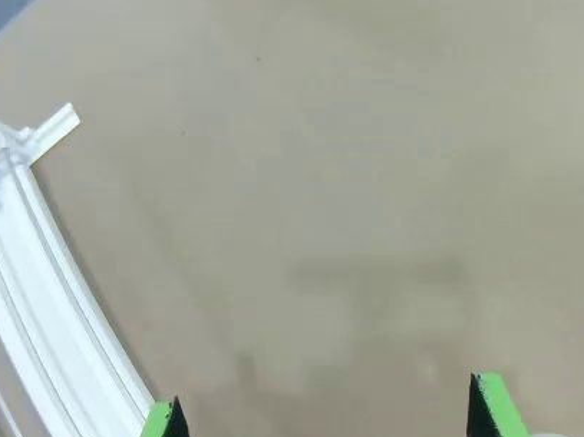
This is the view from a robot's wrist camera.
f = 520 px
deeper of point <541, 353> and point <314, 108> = Point <314, 108>.
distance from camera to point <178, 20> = 0.288 metres.
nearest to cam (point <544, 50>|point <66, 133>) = Point <544, 50>.
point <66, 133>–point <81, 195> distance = 0.041 metres.
